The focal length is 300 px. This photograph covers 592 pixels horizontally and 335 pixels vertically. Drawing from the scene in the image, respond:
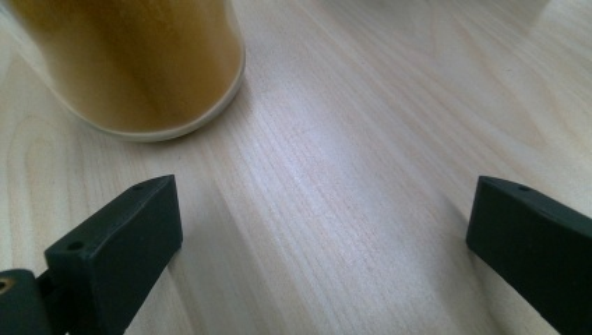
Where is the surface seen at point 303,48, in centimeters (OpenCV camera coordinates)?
(0.5, -7.1, 17.9)

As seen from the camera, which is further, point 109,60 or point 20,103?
point 20,103

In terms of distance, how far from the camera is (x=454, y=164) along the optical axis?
0.143 m

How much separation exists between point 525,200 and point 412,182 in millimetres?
63

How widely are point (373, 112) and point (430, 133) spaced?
30mm

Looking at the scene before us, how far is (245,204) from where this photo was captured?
13.3 centimetres

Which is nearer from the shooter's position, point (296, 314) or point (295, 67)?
point (296, 314)

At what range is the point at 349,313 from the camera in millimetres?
112

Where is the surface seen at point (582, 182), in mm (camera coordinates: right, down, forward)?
(132, 7, 138)

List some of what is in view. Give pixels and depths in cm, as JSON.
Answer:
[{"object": "jar", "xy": [131, 63], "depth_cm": 11.3}]

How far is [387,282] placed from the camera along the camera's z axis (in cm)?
11.7

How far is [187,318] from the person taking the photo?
0.111 m

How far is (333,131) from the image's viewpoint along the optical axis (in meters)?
0.151

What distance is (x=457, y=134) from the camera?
0.494 ft

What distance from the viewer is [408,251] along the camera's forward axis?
12.3 cm

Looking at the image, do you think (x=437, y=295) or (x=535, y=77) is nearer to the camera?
(x=437, y=295)

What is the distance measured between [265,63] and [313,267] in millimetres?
115

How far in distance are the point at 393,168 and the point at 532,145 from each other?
72mm
